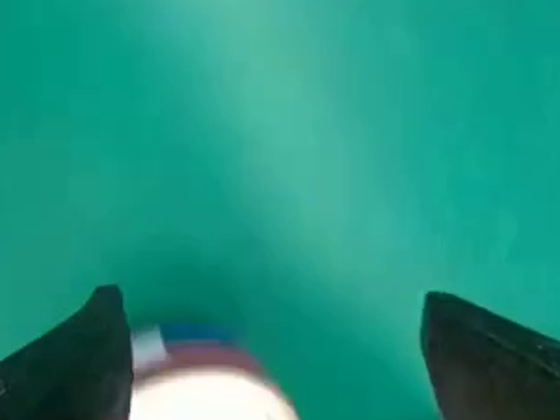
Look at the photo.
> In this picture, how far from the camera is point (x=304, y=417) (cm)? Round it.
27 centimetres
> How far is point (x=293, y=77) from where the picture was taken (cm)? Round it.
21 centimetres
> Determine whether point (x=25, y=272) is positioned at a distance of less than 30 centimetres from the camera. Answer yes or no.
yes
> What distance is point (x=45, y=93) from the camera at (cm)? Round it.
19 centimetres
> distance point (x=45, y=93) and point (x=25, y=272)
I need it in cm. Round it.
6 centimetres
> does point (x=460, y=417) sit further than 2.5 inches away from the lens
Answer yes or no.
yes
